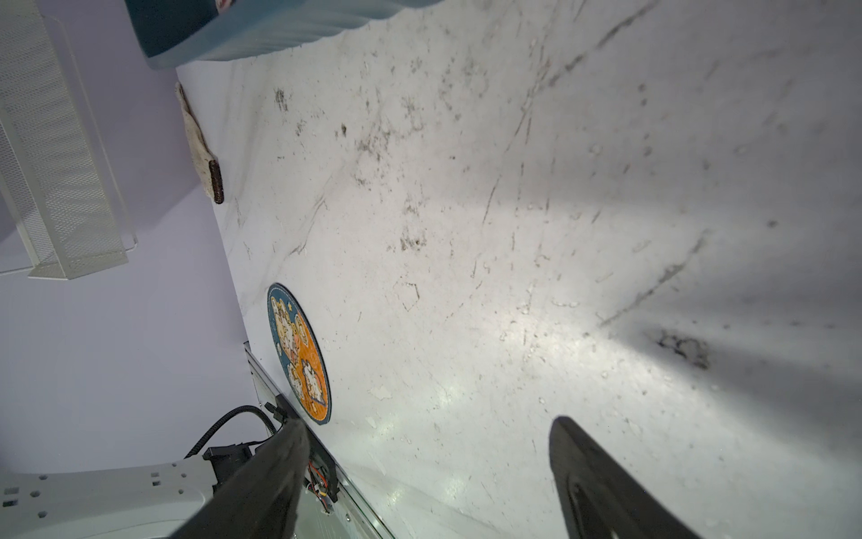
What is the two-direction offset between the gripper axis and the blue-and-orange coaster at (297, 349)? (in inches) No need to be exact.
7 in left; 7 in down

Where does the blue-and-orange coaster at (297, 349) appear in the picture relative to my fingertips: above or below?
above

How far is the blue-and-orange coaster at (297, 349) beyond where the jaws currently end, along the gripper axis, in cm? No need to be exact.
about 24 cm

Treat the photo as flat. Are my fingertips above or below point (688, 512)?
above

